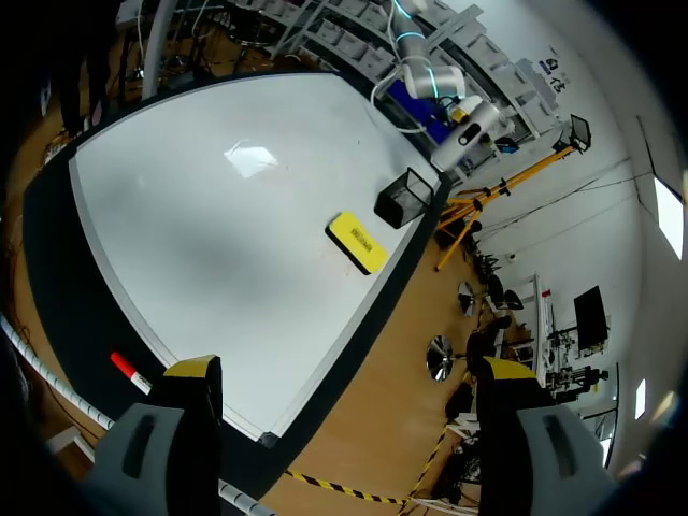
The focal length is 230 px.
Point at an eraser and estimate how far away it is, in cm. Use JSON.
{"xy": [357, 242], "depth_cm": 36.7}
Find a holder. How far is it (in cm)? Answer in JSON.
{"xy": [405, 198], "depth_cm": 41.0}
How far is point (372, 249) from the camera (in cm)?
38.0
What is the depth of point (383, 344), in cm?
133.0
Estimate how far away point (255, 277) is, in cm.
28.0
